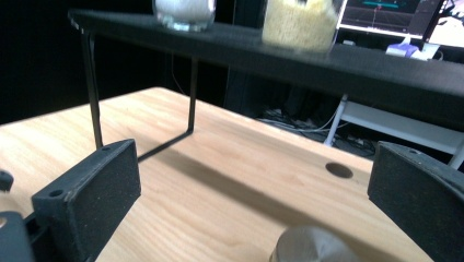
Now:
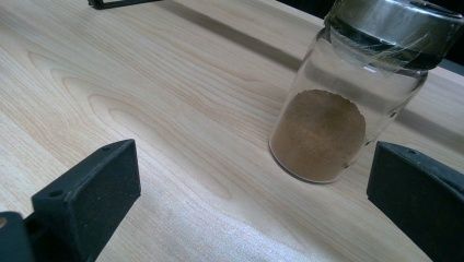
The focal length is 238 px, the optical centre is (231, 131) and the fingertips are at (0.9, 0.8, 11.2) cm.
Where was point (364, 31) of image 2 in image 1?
out of view
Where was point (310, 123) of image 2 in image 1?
out of view
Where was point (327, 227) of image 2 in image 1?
out of view
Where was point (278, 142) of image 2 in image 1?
out of view
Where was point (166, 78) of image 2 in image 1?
[161, 259]
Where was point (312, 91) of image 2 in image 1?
out of view
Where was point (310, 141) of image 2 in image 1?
out of view
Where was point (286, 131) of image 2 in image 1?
out of view
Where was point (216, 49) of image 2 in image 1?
[205, 208]
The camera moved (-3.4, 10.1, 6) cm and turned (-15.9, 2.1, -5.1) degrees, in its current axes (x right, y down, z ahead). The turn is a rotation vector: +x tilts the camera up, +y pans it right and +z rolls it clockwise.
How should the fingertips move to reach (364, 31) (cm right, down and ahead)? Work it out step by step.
Same point in image 1: out of view, so can't triangulate
Depth by eye ≈ 9.8 cm
Right of the camera = (x - centre x) * depth / focal length = (364 - 231) * 9.8 / 238 = 5.5 cm
Down from the camera = (y - centre y) * depth / focal length = (31 - 131) * 9.8 / 238 = -4.1 cm
Offset = (right, down, depth) - fingertips = (5.5, -4.1, 9.8) - (0.9, 0.8, 11.2) = (4.6, -4.9, -1.4) cm
Would closing now pinch that exact spot? no
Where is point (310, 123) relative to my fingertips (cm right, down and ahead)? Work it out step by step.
Same point in image 1: out of view, so can't triangulate
Depth by eye ≈ 13.4 cm
Right of the camera = (x - centre x) * depth / focal length = (310 - 231) * 13.4 / 238 = 4.4 cm
Down from the camera = (y - centre y) * depth / focal length = (123 - 131) * 13.4 / 238 = -0.5 cm
Offset = (right, down, depth) - fingertips = (4.4, -0.5, 13.4) - (0.9, 0.8, 11.2) = (3.5, -1.3, 2.2) cm
Would closing now pinch that exact spot? no
